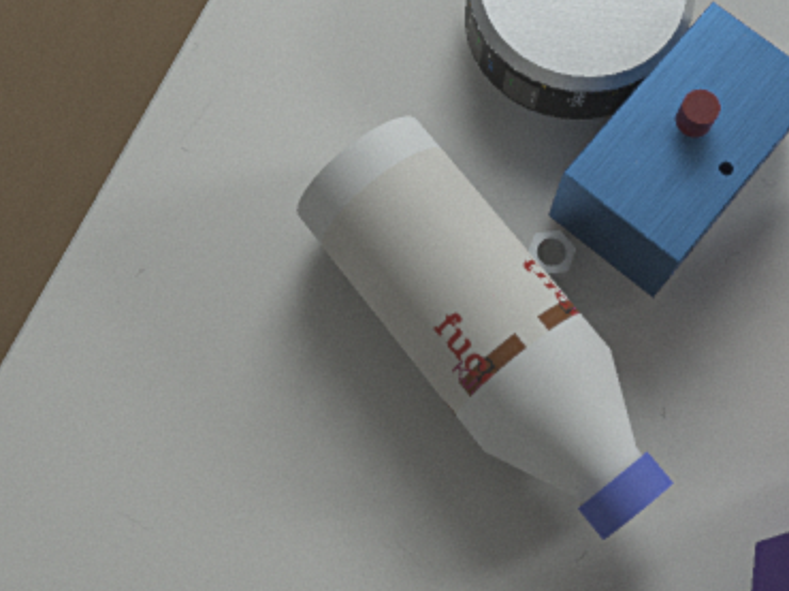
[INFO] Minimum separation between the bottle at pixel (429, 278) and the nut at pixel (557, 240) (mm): 10
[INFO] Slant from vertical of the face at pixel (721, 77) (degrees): 90
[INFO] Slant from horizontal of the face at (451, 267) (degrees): 6
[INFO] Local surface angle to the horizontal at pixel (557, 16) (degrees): 0
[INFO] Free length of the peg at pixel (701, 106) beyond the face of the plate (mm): 12
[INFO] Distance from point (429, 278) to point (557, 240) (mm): 72
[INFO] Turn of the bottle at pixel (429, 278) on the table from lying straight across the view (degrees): 52
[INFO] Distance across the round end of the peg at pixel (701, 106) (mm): 13
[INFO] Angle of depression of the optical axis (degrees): 75
